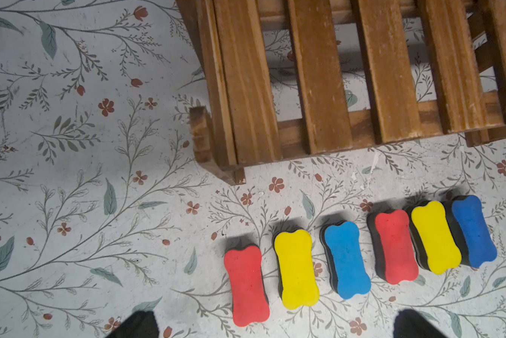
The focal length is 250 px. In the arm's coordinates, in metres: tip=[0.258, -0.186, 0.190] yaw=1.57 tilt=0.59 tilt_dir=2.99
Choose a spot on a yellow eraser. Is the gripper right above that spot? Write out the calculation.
Yellow eraser: at (292, 244)
Where the gripper would land: (255, 253)
Error right in the image ≈ 0.037 m
Error up in the image ≈ 0.008 m
Image right, in the arm's axes = (cos(yaw), sin(yaw)) = (cos(1.57), sin(1.57)) = (0.001, 1.000)
Image up, in the arm's axes = (-sin(yaw), cos(yaw)) = (-1.000, 0.001)
Move = error right * image right + error up * image up = 0.037 * (0.001, 1.000) + 0.008 * (-1.000, 0.001) = (-0.008, 0.037) m
Target = tip + move = (0.258, -0.186) + (-0.008, 0.037) = (0.250, -0.149) m
Length of the move = sqrt((-0.008)^2 + 0.037^2) = 0.038 m
Lined up (within 0.02 m)? 0.038 >= 0.02, so no
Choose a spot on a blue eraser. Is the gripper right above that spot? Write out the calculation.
Blue eraser: at (340, 237)
Where the gripper would land: (255, 253)
Error right in the image ≈ 0.087 m
Error up in the image ≈ 0.014 m
Image right, in the arm's axes = (cos(yaw), sin(yaw)) = (cos(1.57), sin(1.57)) = (0.001, 1.000)
Image up, in the arm's axes = (-sin(yaw), cos(yaw)) = (-1.000, 0.001)
Move = error right * image right + error up * image up = 0.087 * (0.001, 1.000) + 0.014 * (-1.000, 0.001) = (-0.014, 0.087) m
Target = tip + move = (0.258, -0.186) + (-0.014, 0.087) = (0.244, -0.099) m
Length of the move = sqrt((-0.014)^2 + 0.087^2) = 0.088 m
Lined up (within 0.02 m)? 0.088 >= 0.02, so no
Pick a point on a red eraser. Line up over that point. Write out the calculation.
Red eraser: at (242, 261)
Where the gripper would land: (255, 253)
Error right in the image ≈ -0.012 m
Error up in the image ≈ -0.007 m
Image right, in the arm's axes = (cos(yaw), sin(yaw)) = (cos(1.57), sin(1.57)) = (0.001, 1.000)
Image up, in the arm's axes = (-sin(yaw), cos(yaw)) = (-1.000, 0.001)
Move = error right * image right + error up * image up = -0.012 * (0.001, 1.000) + (-0.007) * (-1.000, 0.001) = (0.007, -0.012) m
Target = tip + move = (0.258, -0.186) + (0.007, -0.012) = (0.265, -0.198) m
Length of the move = sqrt(0.007^2 + (-0.012)^2) = 0.014 m
Lined up to begin with (within 0.02 m)? 0.014 < 0.02, so yes
